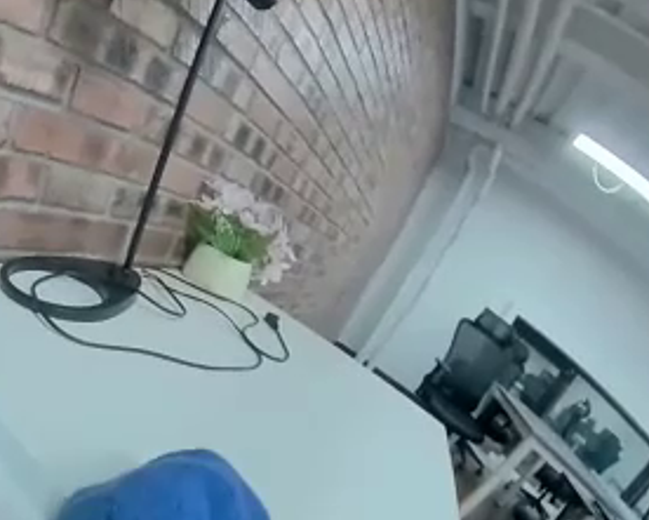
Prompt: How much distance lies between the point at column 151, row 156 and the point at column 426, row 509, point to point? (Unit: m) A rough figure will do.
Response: 0.59 m

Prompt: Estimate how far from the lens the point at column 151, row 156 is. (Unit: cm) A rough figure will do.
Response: 50 cm

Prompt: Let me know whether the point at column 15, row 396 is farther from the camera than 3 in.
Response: Yes

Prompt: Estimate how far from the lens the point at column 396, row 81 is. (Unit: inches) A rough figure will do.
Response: 58 in

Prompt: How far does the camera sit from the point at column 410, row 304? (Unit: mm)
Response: 3746 mm

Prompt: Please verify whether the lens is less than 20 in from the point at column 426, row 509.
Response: Yes

